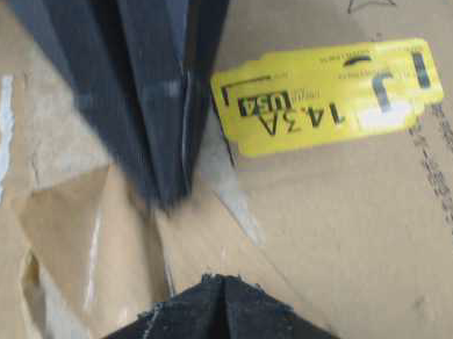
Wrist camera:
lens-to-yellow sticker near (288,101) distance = 20 centimetres
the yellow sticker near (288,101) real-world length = 6 centimetres
